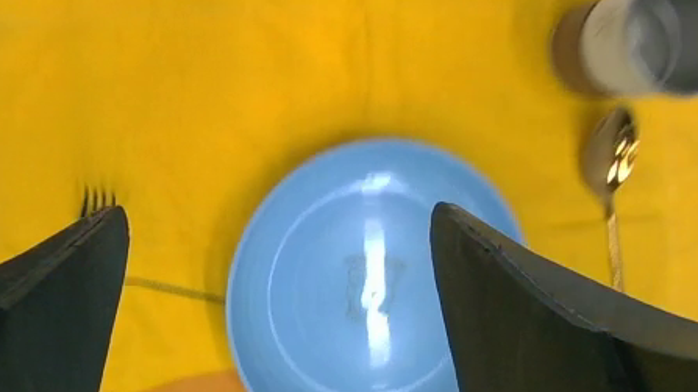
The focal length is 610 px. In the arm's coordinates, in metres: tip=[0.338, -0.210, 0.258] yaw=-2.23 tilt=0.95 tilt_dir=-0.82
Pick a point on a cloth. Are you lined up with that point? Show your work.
Cloth: pixel (166, 80)
Going straight down, the gripper lands at: (201, 199)
Gap right in the image ≈ -0.021 m
Gap up in the image ≈ 0.073 m
Image right, in the arm's axes = (cos(yaw), sin(yaw)) = (cos(-2.23), sin(-2.23)) = (-0.612, -0.790)
Image up, in the arm's axes = (-sin(yaw), cos(yaw)) = (0.790, -0.612)
Move = gap right × image right + gap up × image up = -0.021 × (-0.612, -0.790) + 0.073 × (0.790, -0.612) = (0.071, -0.028) m
New position = tip + move = (0.338, -0.210) + (0.071, -0.028) = (0.409, -0.238) m
Length of the move = √(0.071² + (-0.028)²) = 0.076 m
Lined up (within 0.02 m)? 0.076 ≥ 0.02, so no
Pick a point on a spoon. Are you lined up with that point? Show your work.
Spoon: pixel (611, 149)
Going straight down, the gripper lands at: (201, 199)
Gap right in the image ≈ 0.273 m
Gap up in the image ≈ 0.032 m
Image right, in the arm's axes = (cos(yaw), sin(yaw)) = (cos(-2.23), sin(-2.23)) = (-0.612, -0.790)
Image up, in the arm's axes = (-sin(yaw), cos(yaw)) = (0.790, -0.612)
Move = gap right × image right + gap up × image up = 0.273 × (-0.612, -0.790) + 0.032 × (0.790, -0.612) = (-0.142, -0.235) m
New position = tip + move = (0.338, -0.210) + (-0.142, -0.235) = (0.196, -0.445) m
Length of the move = √((-0.142)² + (-0.235)²) = 0.275 m
Lined up (within 0.02 m)? 0.275 ≥ 0.02, so no
